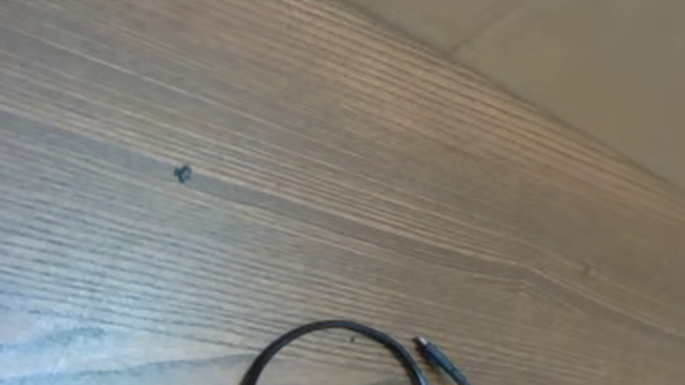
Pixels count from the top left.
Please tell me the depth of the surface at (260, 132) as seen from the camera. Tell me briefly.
The surface at (260, 132) sits about 40.3 centimetres away.
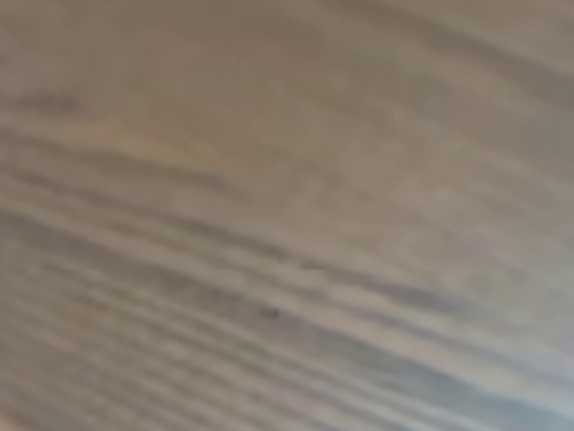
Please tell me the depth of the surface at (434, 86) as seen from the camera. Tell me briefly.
The surface at (434, 86) sits about 36.1 centimetres away.
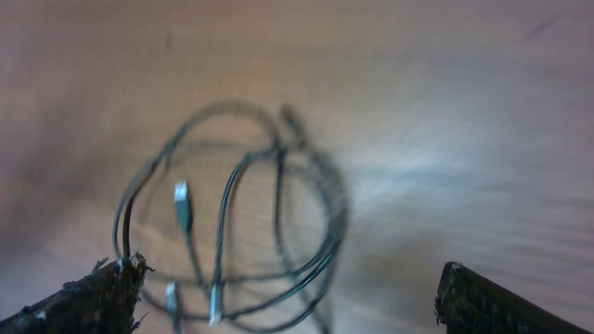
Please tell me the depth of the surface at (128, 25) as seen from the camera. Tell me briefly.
The surface at (128, 25) sits about 38.6 centimetres away.
